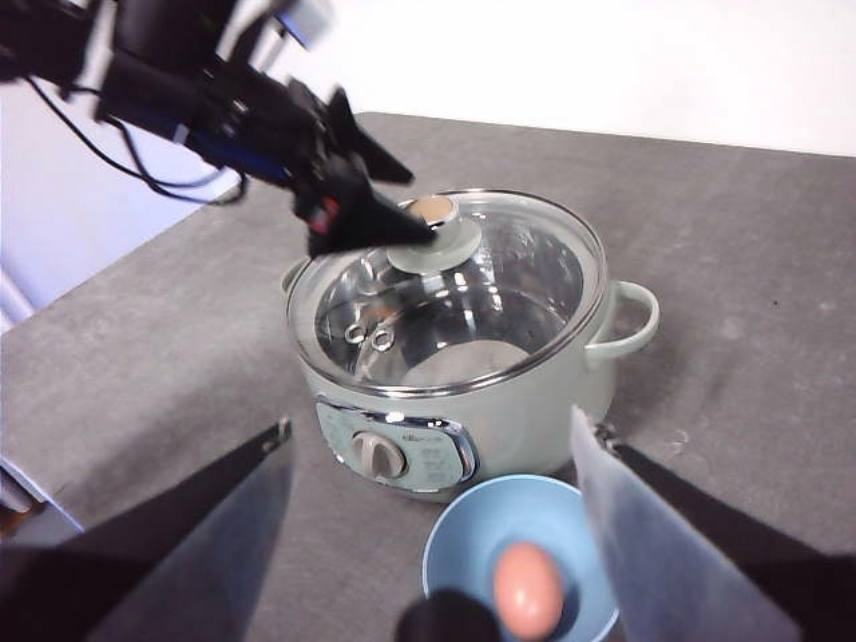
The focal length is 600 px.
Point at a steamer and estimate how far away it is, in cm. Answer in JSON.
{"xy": [535, 401], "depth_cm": 38.4}
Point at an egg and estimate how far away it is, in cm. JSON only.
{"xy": [530, 594], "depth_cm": 36.0}
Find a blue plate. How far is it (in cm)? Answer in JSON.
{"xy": [455, 532], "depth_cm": 39.3}
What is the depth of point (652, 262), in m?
0.629
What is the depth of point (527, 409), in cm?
38.4
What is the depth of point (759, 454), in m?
0.441
